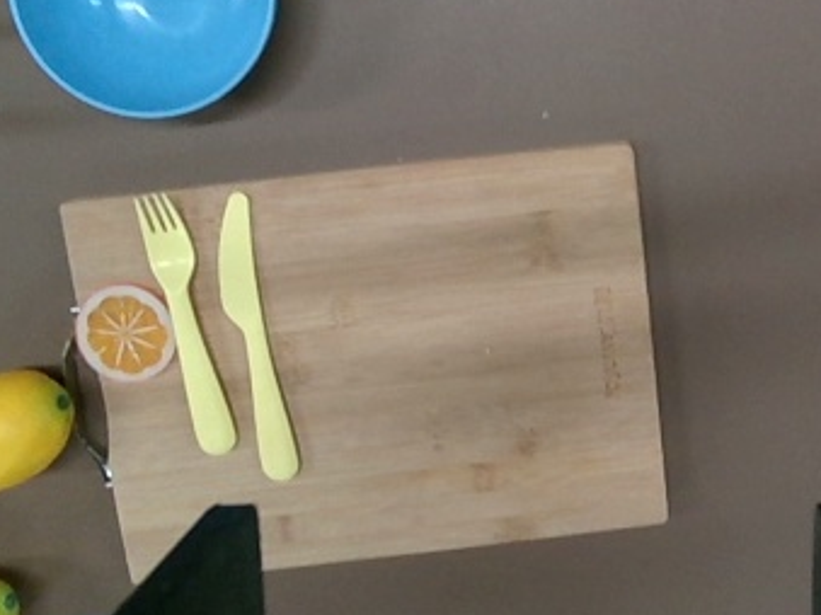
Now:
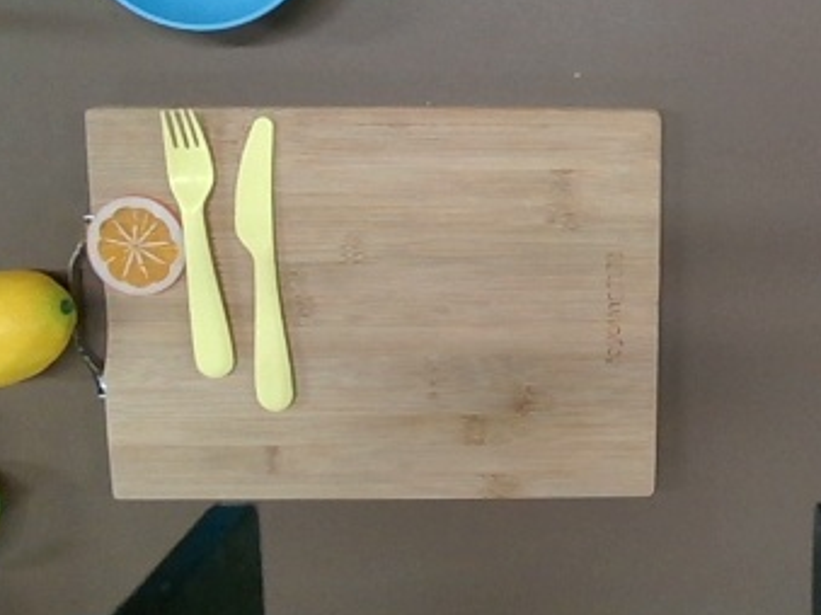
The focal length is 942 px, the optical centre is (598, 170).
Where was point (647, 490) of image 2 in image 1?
[661, 517]
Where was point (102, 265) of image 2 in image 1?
[94, 356]
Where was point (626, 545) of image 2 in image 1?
[646, 573]
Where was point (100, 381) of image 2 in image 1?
[106, 470]
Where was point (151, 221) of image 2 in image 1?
[138, 307]
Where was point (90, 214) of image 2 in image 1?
[77, 307]
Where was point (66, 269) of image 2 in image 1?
[59, 364]
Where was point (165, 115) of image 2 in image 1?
[139, 201]
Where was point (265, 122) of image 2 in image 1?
[239, 197]
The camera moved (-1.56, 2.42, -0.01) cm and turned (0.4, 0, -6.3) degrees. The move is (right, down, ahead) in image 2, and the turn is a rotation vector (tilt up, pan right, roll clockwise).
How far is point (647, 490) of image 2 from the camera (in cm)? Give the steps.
Match in image 1: (661, 517)
Lens distortion: small
With the camera's turn undone = (661, 517) rotated by (-0.4, 0, 6.3) degrees = (622, 529)
Parallax in y = 529 - 490 = 39 px
Pixels from centre = 529 - 170 = 359 px
Depth = (focal length × move down - pixels from centre × move ahead) / parallax = (942 × 2.42 - 359 × (-0.01)) / 39 = (2279.64 - (-3.59)) / 39 = 2283.23 / 39 = 58.5 cm
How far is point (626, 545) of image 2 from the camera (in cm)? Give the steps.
Match in image 1: (646, 573)
Lens distortion: small
With the camera's turn undone = (646, 573) rotated by (-0.4, 0, 6.3) degrees = (601, 584)
Parallax in y = 584 - 545 = 39 px
Pixels from centre = 584 - 170 = 414 px
Depth = (focal length × move down - pixels from centre × move ahead) / parallax = (942 × 2.42 - 414 × (-0.01)) / 39 = (2279.64 - (-4.14)) / 39 = 2283.78 / 39 = 58.6 cm
